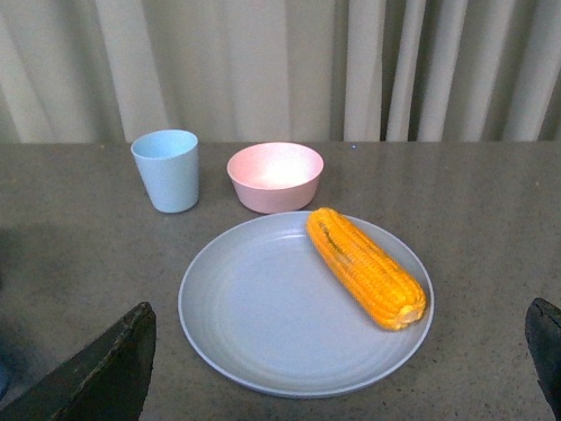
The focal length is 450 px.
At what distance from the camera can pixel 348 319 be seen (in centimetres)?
39.7

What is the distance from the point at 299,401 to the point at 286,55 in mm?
467

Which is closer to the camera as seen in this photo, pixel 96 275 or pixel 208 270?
pixel 208 270

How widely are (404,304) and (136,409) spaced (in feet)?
0.989

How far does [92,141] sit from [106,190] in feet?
0.610

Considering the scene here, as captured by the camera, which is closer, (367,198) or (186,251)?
(186,251)

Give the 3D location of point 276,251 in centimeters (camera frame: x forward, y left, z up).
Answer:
(47.8, 0.4, -4.4)

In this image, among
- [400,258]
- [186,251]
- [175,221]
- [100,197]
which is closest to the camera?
[400,258]

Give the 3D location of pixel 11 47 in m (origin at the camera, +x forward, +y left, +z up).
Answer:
(0.658, 0.385, 0.234)

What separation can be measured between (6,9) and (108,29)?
0.441 feet

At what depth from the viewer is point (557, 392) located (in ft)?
0.282

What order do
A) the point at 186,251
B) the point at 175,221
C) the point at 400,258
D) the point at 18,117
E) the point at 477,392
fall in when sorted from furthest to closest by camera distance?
the point at 18,117, the point at 175,221, the point at 186,251, the point at 400,258, the point at 477,392

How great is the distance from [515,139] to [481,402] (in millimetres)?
524

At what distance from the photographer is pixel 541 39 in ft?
2.047

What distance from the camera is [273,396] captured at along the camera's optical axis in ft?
1.123

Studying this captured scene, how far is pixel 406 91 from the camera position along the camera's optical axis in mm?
662

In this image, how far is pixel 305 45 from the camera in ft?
2.109

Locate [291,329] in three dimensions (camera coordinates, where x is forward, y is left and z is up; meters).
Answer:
(0.391, -0.010, -0.104)

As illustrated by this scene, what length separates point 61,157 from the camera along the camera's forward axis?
0.705m

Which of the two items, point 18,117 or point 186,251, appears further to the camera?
point 18,117

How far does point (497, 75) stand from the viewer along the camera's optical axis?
66.4cm

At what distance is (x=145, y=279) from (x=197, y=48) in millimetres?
380

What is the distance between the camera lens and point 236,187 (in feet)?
1.819
